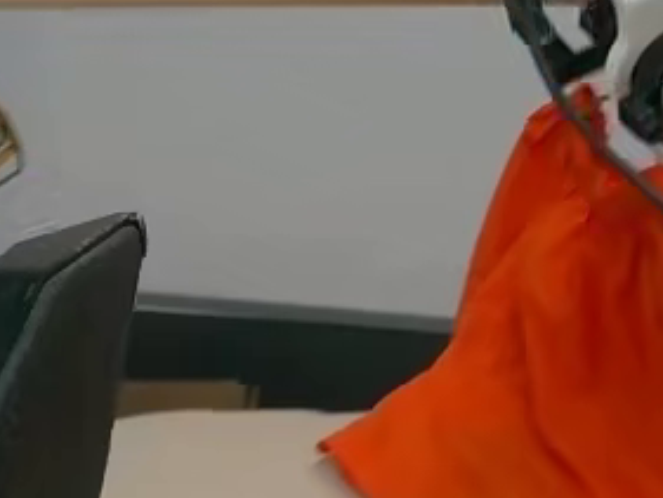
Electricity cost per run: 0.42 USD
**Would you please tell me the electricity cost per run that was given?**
The electricity cost per run is 0.42 USD.

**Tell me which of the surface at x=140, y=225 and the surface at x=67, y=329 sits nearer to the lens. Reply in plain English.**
Of the surface at x=140, y=225 and the surface at x=67, y=329, the camera is closer to the surface at x=67, y=329.

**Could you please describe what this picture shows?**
A bright orange piece of fabric hangs beneath black and white mechanical parts on the right, above a pale surface, with a large whitish panel behind it and a dark grey object at the left.

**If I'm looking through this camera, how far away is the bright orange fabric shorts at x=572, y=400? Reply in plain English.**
From where the picture was taken, the bright orange fabric shorts at x=572, y=400 is about 58.4 centimetres away.

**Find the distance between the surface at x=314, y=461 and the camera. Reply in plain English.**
The range from the camera to the surface at x=314, y=461 is 67.4 centimetres.

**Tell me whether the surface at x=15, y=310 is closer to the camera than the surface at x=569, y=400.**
Yes.

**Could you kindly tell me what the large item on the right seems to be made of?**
Fabric or cloth

